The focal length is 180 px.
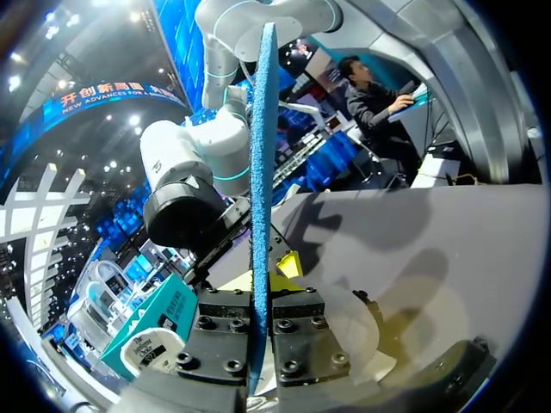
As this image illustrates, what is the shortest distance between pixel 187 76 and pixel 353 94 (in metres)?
4.233

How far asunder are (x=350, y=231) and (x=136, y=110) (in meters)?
5.497

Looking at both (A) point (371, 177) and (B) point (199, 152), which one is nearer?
(B) point (199, 152)

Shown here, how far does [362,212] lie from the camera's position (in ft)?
1.111

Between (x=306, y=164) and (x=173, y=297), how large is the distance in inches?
91.26

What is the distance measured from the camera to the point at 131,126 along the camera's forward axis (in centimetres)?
362.3

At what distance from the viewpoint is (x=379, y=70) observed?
3.493 ft

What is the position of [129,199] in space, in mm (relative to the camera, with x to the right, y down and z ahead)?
(-4564, -221, 4660)

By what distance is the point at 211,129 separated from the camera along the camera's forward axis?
0.983 feet

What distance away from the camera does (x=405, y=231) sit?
0.682 ft

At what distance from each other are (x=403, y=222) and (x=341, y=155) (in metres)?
2.504

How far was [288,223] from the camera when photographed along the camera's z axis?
62.5 centimetres

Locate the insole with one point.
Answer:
[261,128]

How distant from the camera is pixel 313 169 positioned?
8.114ft

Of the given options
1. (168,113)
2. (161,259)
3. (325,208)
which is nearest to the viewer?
(325,208)

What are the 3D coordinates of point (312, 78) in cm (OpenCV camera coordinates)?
(125.4, -376.8, 433.8)

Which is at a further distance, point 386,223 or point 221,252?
point 386,223

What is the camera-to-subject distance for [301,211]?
2.066ft
